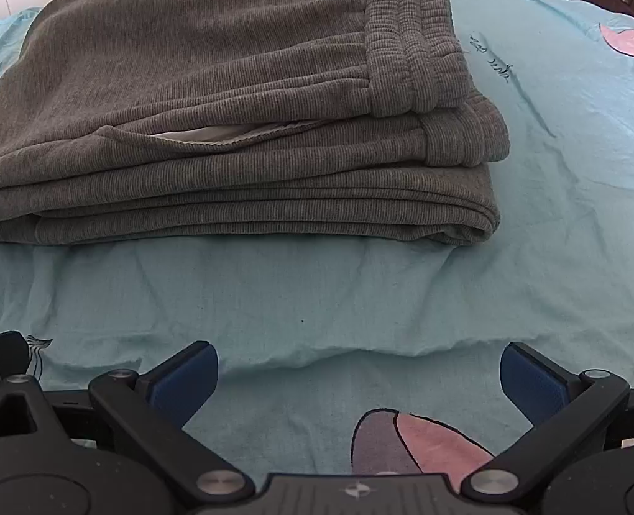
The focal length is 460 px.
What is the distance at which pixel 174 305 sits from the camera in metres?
0.20

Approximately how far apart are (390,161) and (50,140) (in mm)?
180

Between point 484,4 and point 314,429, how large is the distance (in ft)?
1.48

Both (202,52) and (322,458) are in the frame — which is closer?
(322,458)

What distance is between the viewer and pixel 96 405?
7.6 centimetres

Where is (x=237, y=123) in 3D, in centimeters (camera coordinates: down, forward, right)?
(-6.0, 20.0, -3.7)

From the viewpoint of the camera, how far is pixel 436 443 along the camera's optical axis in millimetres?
169

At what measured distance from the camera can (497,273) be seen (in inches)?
8.56

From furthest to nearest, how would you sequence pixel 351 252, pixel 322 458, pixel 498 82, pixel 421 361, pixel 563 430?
pixel 498 82, pixel 351 252, pixel 421 361, pixel 322 458, pixel 563 430

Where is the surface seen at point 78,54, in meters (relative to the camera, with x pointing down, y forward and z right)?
(-0.129, 0.249, -0.159)

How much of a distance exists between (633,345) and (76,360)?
274 millimetres

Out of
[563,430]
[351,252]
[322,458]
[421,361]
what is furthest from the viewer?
[351,252]

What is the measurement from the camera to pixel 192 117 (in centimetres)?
20.1

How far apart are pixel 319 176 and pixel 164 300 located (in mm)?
92

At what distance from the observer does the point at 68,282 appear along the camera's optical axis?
0.685ft

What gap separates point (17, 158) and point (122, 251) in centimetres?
7.7

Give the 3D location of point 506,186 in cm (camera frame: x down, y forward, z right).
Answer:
(-4.2, 25.3, 11.3)

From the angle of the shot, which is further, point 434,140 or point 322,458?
point 434,140

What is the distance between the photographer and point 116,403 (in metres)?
0.07

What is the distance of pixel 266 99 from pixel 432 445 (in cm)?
16.4

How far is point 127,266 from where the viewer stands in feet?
0.70

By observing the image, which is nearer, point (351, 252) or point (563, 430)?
point (563, 430)

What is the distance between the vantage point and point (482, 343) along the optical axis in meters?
0.20
